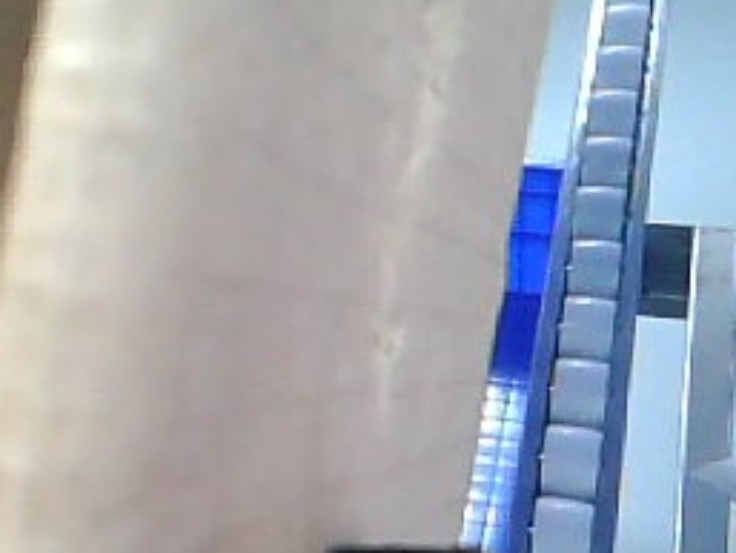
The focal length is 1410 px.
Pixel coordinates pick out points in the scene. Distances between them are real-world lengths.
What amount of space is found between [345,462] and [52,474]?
0.174ft

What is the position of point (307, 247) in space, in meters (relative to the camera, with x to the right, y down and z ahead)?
(-0.004, -0.002, 0.089)

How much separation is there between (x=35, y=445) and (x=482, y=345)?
0.127m

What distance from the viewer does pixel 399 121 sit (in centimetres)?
11.4

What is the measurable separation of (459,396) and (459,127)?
0.133ft

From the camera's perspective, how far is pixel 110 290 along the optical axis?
0.064m

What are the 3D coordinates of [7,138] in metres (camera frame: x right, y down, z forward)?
(-0.087, -0.034, 0.336)

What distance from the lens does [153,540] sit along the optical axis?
0.068 metres

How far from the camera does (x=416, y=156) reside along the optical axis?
122 millimetres

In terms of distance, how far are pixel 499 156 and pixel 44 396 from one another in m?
0.111

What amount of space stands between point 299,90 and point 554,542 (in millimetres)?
527

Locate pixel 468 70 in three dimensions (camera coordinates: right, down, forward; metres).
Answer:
(0.010, -0.020, 0.141)

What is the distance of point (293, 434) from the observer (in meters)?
0.094

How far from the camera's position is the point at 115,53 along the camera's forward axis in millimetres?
65

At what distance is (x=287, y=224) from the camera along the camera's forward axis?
8.4 centimetres

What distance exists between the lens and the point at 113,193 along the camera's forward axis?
6.4 cm

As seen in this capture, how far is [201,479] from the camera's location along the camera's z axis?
0.074 metres
